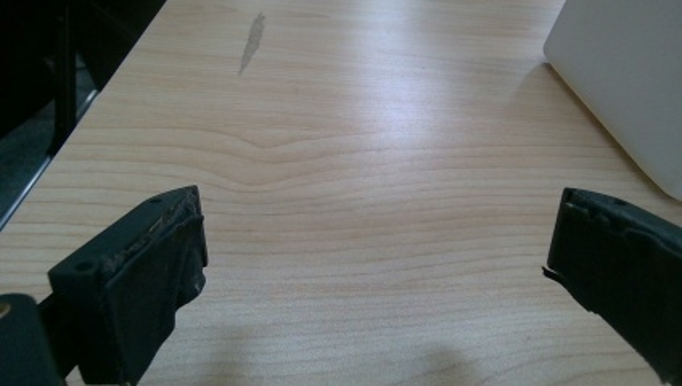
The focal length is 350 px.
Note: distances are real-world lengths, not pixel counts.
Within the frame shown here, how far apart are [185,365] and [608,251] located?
0.12 metres

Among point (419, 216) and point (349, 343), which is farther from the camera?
point (419, 216)

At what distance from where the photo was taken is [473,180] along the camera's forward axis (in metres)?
0.17

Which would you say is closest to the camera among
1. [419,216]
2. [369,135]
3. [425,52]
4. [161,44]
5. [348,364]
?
[348,364]

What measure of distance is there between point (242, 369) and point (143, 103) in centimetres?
14.9

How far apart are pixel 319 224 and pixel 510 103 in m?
0.15

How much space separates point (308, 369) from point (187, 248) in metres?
0.06

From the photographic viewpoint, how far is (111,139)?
165mm

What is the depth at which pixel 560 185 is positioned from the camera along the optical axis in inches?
6.84

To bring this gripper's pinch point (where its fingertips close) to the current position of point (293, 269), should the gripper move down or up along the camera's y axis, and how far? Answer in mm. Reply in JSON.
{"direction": "down", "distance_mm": 21}

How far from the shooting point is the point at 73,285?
0.05m

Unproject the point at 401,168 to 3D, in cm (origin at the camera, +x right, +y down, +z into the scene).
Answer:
(2.9, -1.2, 17.1)

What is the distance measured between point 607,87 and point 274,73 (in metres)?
0.20

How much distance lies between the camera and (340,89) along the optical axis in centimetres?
21.2

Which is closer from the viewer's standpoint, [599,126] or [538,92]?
[599,126]

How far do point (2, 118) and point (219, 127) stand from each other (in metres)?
1.20

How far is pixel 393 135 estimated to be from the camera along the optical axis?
0.19m

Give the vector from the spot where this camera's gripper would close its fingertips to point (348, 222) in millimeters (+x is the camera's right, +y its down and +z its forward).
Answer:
(-7, 5, 32)

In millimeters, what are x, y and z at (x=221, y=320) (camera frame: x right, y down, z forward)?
(-39, 42, 114)

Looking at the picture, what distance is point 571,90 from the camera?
0.784 ft

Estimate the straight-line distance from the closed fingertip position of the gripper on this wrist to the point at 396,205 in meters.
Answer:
0.04

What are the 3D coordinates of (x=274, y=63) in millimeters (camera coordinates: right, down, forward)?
(-43, -84, 225)

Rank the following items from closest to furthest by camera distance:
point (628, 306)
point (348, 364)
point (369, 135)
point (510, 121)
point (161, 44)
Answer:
point (628, 306)
point (348, 364)
point (369, 135)
point (510, 121)
point (161, 44)

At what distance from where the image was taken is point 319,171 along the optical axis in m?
0.16

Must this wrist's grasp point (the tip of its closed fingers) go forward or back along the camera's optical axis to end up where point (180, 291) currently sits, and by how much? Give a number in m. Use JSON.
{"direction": "back", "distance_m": 0.033}

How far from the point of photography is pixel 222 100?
0.19m

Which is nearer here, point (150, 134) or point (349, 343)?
point (349, 343)
